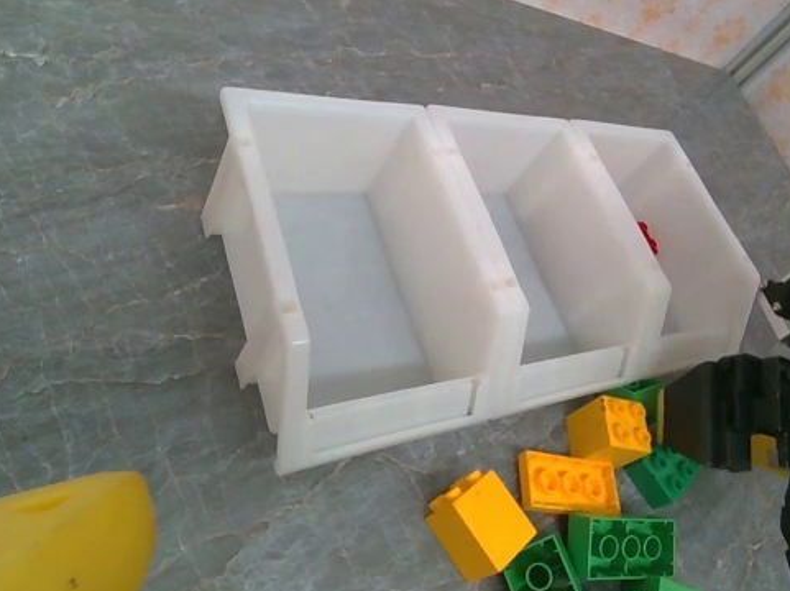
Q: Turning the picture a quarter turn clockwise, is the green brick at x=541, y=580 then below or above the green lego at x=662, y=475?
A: Above
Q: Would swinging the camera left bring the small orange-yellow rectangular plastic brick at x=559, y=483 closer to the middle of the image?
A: No
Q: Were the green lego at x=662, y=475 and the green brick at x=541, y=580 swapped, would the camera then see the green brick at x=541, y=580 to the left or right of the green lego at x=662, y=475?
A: Right
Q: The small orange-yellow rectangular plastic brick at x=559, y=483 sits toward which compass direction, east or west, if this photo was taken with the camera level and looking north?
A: East
